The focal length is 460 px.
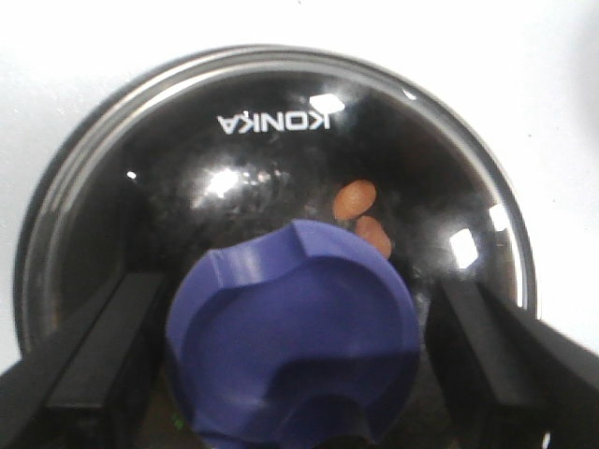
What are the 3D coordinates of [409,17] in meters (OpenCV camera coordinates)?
(0.058, -0.099, 0.245)

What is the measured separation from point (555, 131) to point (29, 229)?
0.835ft

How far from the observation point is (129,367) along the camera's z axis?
114mm

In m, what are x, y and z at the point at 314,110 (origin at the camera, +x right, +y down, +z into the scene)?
(0.006, -0.037, 0.181)

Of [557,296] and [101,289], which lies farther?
[557,296]

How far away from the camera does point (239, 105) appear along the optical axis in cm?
17.7

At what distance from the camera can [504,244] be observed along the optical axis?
0.191 metres

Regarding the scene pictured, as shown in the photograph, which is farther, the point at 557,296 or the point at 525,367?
the point at 557,296

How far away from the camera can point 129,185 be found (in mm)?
173

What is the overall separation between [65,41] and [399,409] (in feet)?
0.726

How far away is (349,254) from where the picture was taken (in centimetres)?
13.0

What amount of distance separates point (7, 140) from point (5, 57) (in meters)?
0.040

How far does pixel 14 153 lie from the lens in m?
0.229

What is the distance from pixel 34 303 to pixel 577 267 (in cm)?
26.3

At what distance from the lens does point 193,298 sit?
130 millimetres

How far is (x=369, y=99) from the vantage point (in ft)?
0.592

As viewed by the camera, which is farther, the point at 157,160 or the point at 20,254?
the point at 157,160

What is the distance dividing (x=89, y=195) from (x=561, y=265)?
0.241 meters

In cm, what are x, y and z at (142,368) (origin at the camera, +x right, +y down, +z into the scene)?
(-4.1, 4.3, 12.2)

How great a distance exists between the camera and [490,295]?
0.142 m

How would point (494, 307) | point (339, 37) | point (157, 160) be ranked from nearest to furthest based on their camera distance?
point (494, 307), point (157, 160), point (339, 37)

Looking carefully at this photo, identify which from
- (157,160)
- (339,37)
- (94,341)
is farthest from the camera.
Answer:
(339,37)
